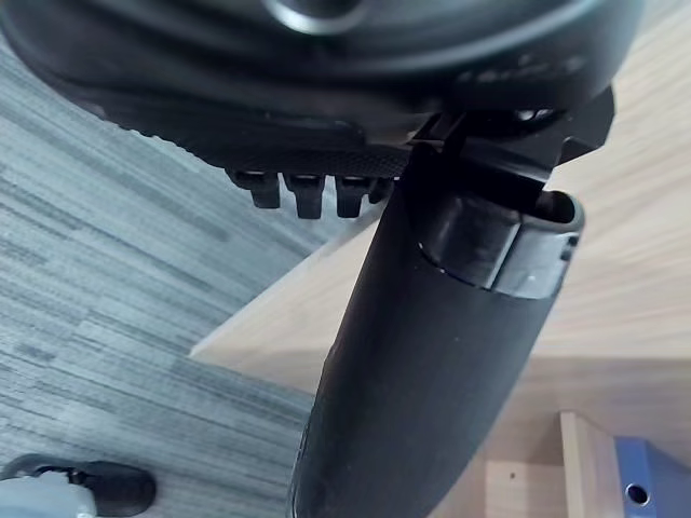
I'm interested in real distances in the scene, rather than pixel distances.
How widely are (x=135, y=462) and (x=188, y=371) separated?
6.30 inches

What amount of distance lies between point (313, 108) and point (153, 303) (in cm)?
71.0

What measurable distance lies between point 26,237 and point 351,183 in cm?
72.9

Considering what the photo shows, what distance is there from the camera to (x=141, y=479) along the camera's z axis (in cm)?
53.0

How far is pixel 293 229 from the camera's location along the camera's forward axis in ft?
2.878

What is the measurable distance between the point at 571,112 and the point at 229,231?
2.607 ft

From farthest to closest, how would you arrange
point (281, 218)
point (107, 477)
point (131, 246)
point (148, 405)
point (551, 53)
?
point (281, 218) → point (131, 246) → point (148, 405) → point (107, 477) → point (551, 53)

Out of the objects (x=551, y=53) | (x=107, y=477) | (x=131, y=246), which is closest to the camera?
(x=551, y=53)

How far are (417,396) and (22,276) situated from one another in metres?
0.749

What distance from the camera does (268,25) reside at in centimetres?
3.7

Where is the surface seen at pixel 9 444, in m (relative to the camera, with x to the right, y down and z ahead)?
(-0.518, 0.249, 0.464)

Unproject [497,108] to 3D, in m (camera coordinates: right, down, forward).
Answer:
(0.022, -0.026, 0.051)

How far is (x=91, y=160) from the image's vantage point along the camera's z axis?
65.4 cm

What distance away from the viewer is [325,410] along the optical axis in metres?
0.080

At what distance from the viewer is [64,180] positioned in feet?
2.024

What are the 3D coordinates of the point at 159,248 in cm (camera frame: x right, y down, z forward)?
(-41.4, -5.7, 67.2)

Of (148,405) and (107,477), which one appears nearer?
(107,477)

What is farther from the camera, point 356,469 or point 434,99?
point 356,469

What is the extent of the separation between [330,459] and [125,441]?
0.648m

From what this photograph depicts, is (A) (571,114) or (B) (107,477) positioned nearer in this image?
(A) (571,114)

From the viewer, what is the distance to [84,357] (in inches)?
21.69

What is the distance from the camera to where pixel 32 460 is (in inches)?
18.58

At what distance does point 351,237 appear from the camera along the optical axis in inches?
5.66
